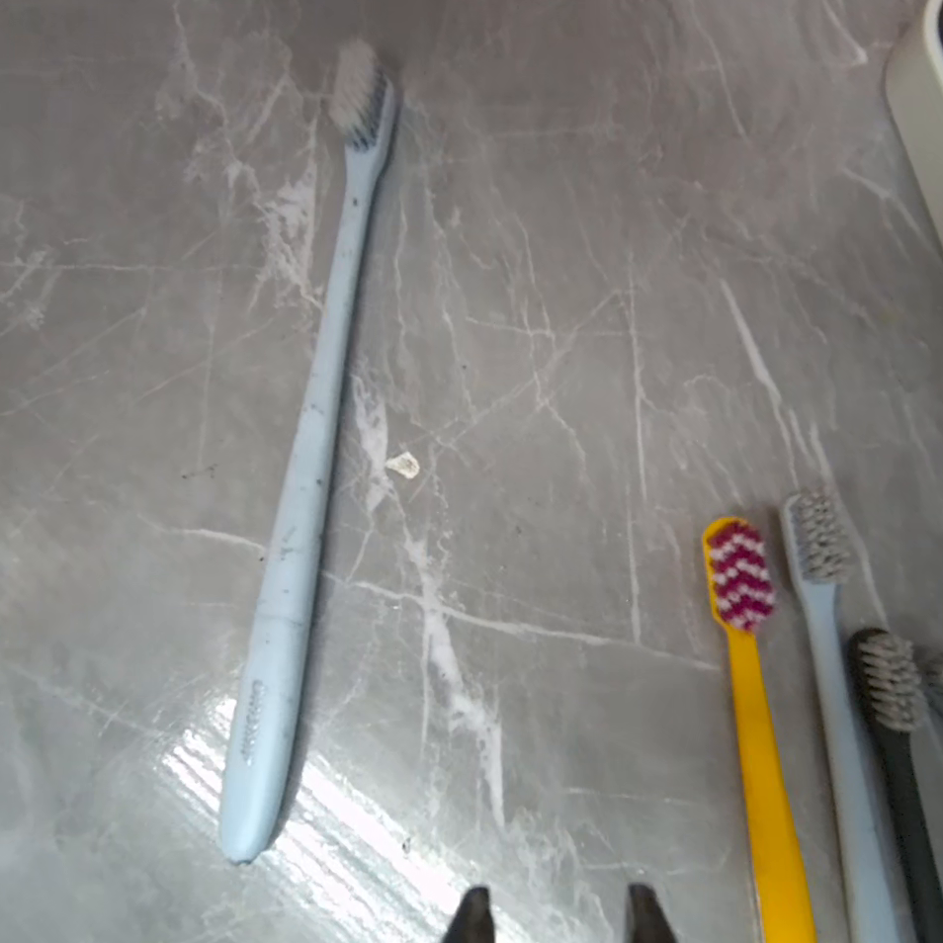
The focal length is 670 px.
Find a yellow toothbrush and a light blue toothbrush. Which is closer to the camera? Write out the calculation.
Yellow toothbrush: pixel (732, 543), depth ≈ 14.7 cm
Light blue toothbrush: pixel (364, 106), depth ≈ 17.3 cm
Comparison: 14.7 < 17.3
Closer to the camera: yellow toothbrush
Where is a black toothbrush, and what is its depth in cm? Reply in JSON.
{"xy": [891, 691], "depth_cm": 14.5}
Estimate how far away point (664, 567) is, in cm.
16.4
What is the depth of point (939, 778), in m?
0.16
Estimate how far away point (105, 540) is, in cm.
16.8
